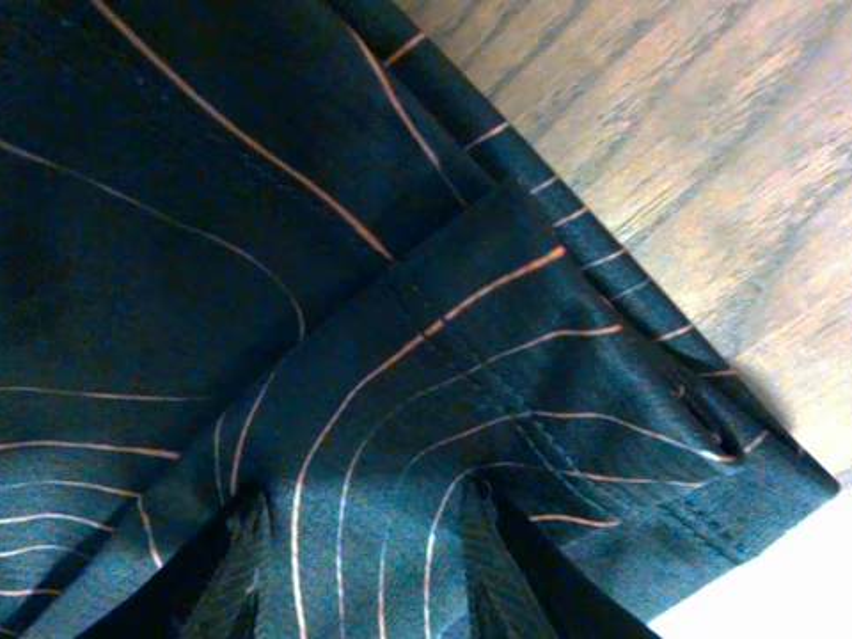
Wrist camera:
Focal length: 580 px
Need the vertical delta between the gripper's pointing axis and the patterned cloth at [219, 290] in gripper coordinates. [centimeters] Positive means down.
-3.8
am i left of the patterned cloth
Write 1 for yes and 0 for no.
0
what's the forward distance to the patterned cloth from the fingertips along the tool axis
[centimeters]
0.9
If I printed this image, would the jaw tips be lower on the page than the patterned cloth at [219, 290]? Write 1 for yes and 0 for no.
1
